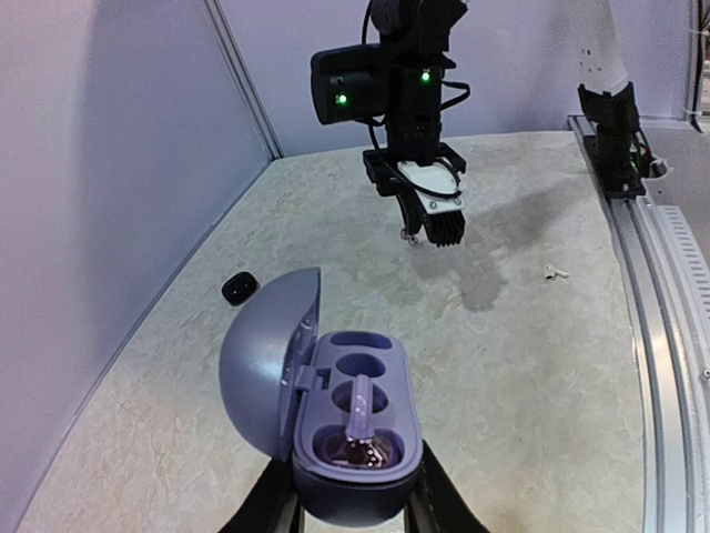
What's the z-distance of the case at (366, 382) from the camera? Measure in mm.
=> 81mm.
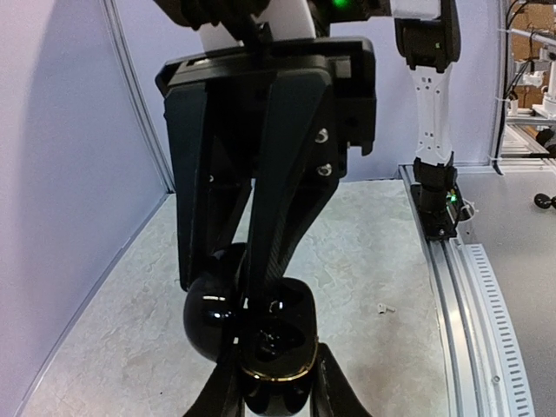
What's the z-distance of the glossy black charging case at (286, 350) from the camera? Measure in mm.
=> 76mm.
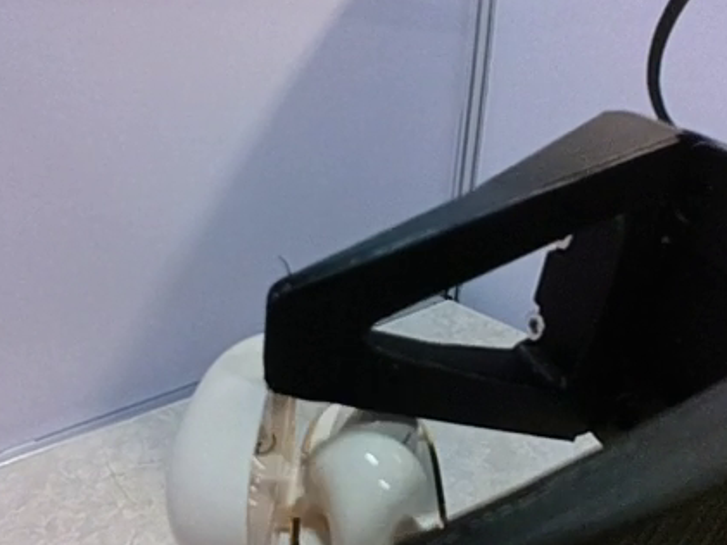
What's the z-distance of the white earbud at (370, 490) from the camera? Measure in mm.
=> 75mm.
